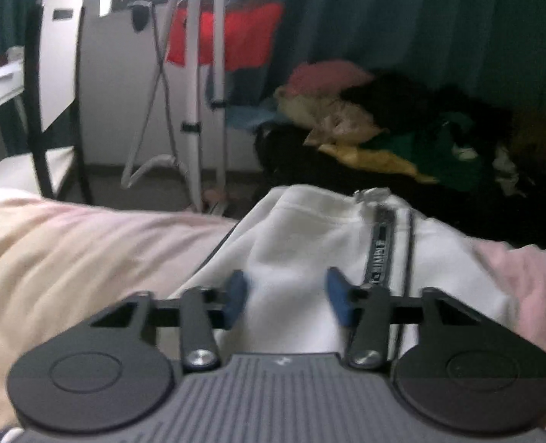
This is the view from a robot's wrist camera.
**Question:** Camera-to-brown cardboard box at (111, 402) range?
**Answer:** not in the image

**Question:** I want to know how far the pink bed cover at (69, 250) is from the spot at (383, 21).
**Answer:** 1.202 metres

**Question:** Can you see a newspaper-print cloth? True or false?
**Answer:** false

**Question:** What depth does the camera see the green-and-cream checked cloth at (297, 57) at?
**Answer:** not in this picture

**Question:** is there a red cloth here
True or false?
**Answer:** true

